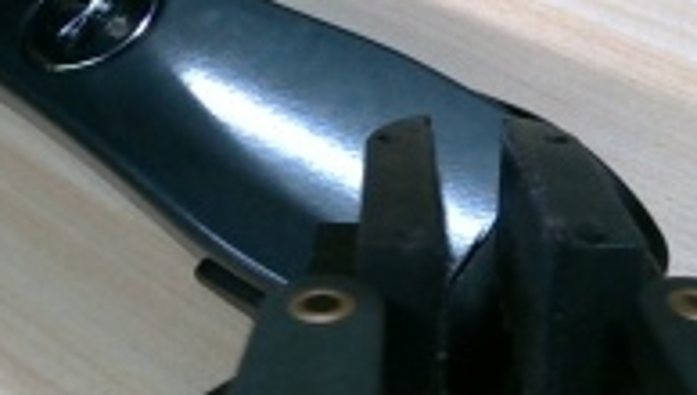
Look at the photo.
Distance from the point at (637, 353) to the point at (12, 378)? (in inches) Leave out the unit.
3.8

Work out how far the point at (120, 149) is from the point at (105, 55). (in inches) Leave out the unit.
0.8

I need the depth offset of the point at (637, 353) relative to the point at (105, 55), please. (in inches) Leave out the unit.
-2.8

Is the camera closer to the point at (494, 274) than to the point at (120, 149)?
Yes

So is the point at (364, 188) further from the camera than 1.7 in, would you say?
Yes

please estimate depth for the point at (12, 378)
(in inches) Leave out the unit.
5.0

